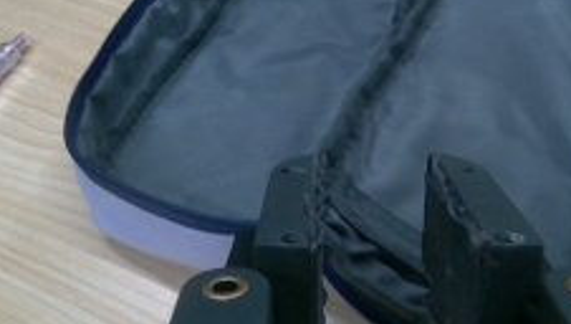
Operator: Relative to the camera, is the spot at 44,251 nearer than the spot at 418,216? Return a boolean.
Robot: False
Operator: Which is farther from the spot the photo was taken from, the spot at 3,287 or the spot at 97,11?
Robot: The spot at 97,11.
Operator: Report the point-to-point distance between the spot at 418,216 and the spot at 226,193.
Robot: 8.4 cm.
